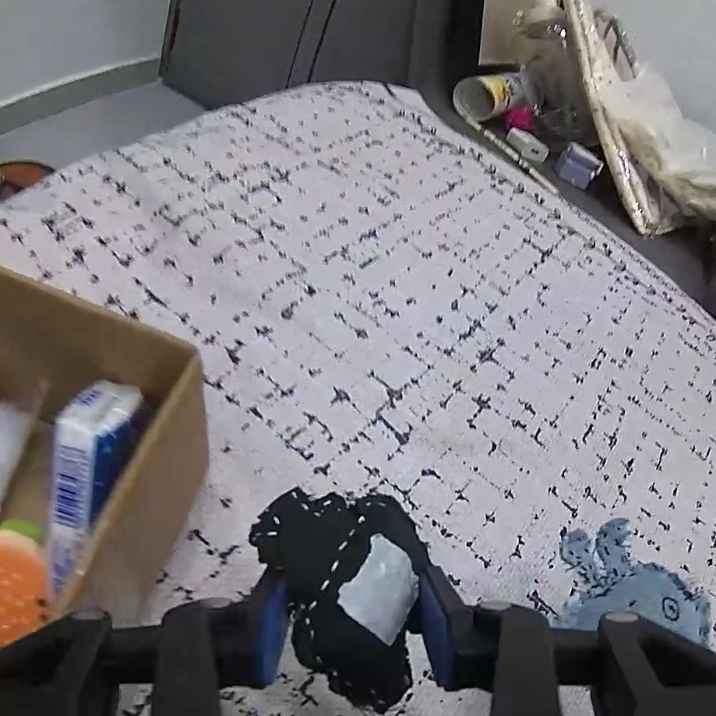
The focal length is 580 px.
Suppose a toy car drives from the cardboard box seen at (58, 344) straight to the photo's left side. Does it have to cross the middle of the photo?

no

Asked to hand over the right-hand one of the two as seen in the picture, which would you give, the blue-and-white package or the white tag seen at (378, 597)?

the white tag

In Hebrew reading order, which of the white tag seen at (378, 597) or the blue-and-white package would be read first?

the white tag

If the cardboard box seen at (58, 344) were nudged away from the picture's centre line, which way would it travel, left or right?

left

